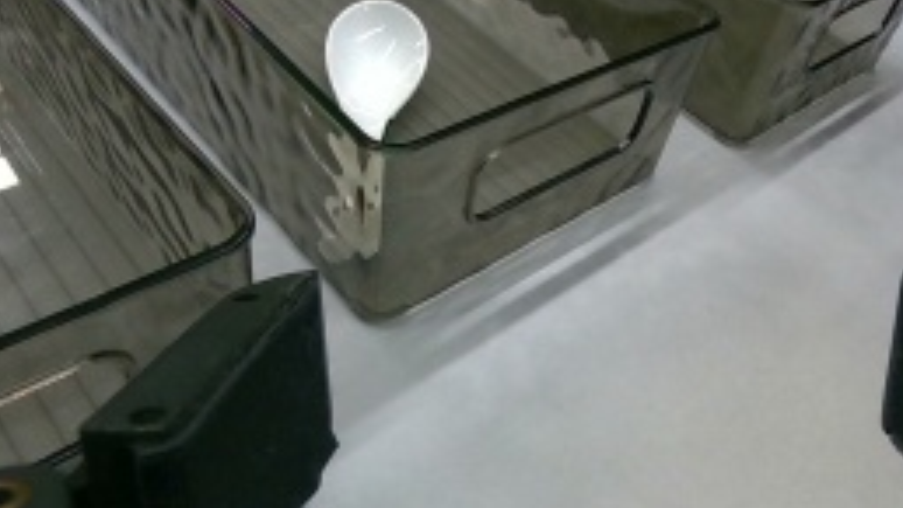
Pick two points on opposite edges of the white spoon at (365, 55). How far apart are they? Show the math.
True span ≈ 4.4 cm
Edges: (331, 30), (413, 90)
Apparent span = √((413 - 331)² + (90 - 30)²) = 102 px
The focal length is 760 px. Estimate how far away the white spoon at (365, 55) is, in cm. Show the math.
Distance = focal length · true span / apparent span = 760 · 4.4 / 102 = 32.8 cm
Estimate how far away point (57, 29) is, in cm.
21.7
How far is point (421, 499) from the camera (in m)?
0.21
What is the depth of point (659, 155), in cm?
32.0
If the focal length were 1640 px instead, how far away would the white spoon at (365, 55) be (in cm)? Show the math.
Distance = focal length · true span / apparent span = 1640 · 4.4 / 102 = 70.7 cm
